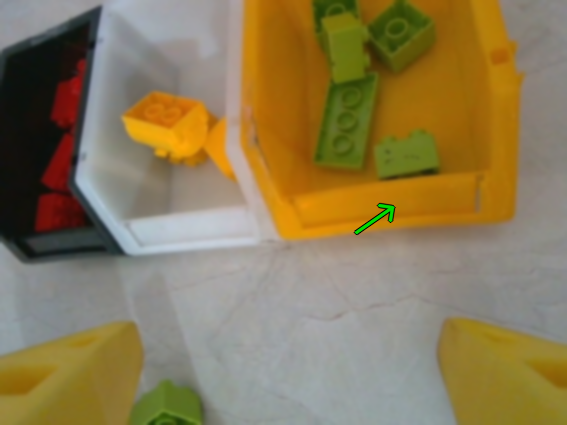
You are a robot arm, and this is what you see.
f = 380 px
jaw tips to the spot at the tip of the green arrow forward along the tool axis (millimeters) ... 101
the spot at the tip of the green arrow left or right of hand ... right
